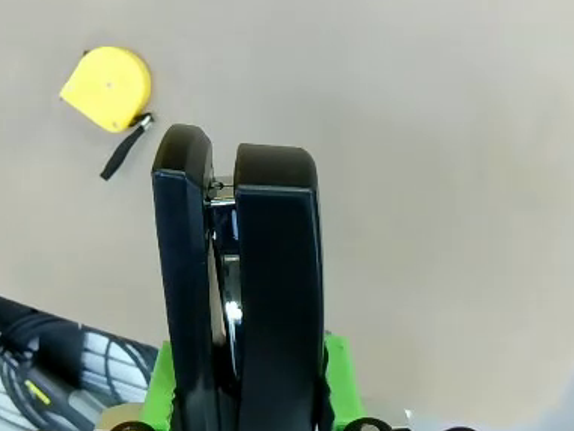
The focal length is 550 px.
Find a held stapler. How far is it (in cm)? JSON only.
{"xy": [277, 312], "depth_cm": 11.3}
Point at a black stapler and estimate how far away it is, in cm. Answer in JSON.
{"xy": [240, 281], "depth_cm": 11.2}
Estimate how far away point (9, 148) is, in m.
0.43
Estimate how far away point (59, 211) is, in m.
0.44
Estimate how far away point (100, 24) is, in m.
0.40
